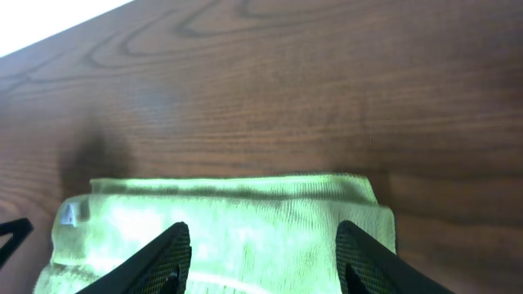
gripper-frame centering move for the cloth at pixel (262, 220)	0.1 in right, 1.9 in down
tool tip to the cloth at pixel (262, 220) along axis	2.7 in
